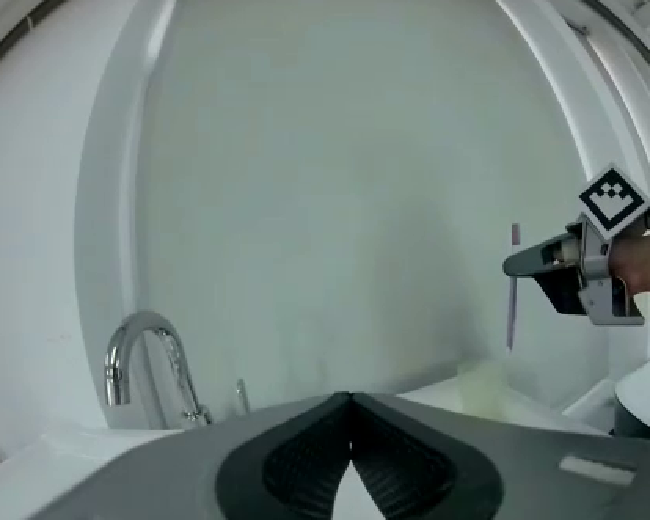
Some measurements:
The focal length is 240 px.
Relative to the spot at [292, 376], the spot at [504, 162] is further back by 9.7 cm.
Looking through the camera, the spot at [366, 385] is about 47.2 cm away.
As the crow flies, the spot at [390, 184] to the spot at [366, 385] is 46.8 cm.
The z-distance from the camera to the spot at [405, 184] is 54.2 cm.
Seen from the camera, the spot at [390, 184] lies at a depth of 54.1 cm.
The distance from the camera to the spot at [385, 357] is 48.4 cm.
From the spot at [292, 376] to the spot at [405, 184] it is 51.1 cm.
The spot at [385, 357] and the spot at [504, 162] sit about 65.2 cm from each other.
